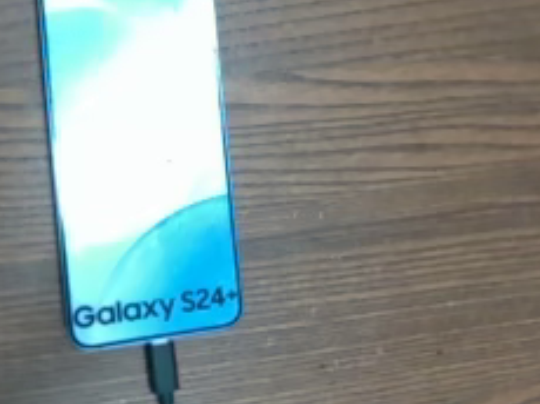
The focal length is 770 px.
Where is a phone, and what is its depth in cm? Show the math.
Pixel: (142, 163)
Endpoints: (53, 163), (226, 146)
Size in the image = √((226 - 53)² + (163 - 146)²) = 174 px
Real size ≈ 7.4 cm
Depth = focal length × real size / size in the image = 770 × 7.4 / 174 = 32.7 cm
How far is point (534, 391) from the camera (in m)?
0.375
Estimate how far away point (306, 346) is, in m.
0.346
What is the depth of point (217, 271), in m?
0.329
